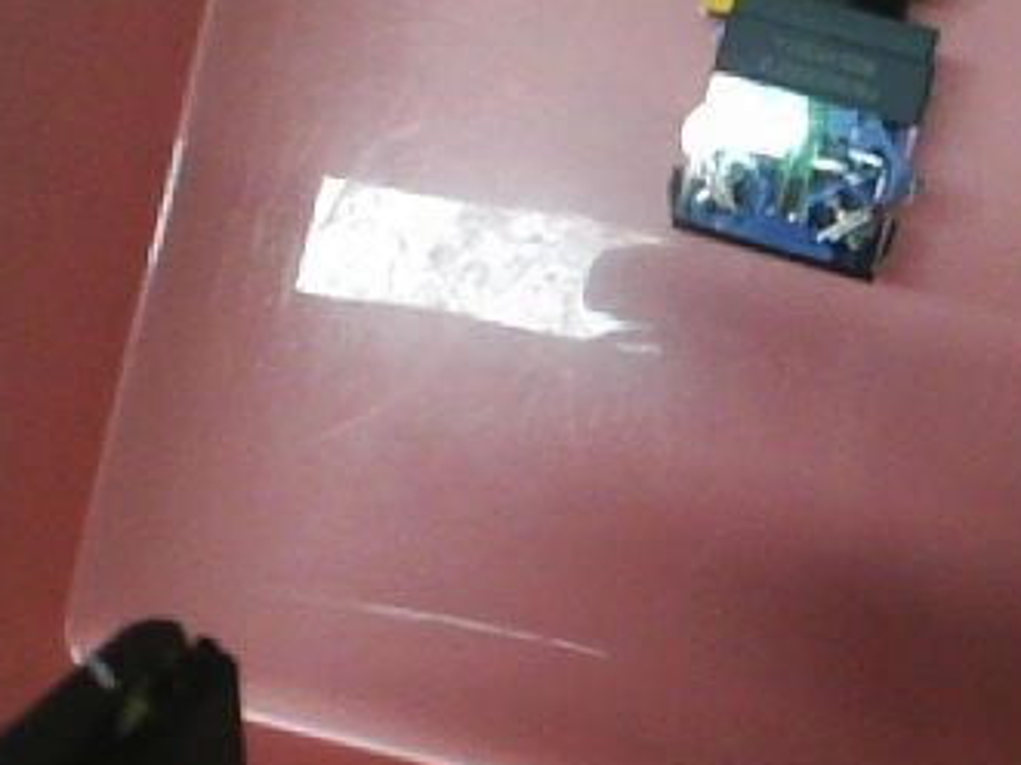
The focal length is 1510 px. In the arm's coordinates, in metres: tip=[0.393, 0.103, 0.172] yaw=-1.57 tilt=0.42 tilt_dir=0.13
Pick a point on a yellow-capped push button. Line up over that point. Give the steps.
Yellow-capped push button: pixel (834, 16)
Spot straight below the gripper: (689, 539)
Gap right in the picture ≈ 0.025 m
Gap up in the picture ≈ 0.081 m
Picture right, in the arm's axes = (cos(yaw), sin(yaw)) = (cos(-1.57), sin(-1.57)) = (0.001, -1.000)
Picture up, in the arm's axes = (-sin(yaw), cos(yaw)) = (1.000, 0.001)
Move = gap right * picture right + gap up * picture up = 0.025 * (0.001, -1.000) + 0.081 * (1.000, 0.001) = (0.081, -0.025) m
Target = tip + move = (0.393, 0.103) + (0.081, -0.025) = (0.474, 0.078) m
Distance to move = sqrt(0.081^2 + (-0.025)^2) = 0.085 m
Lined up before the move (within 0.02 m)? 0.085 >= 0.02, so no
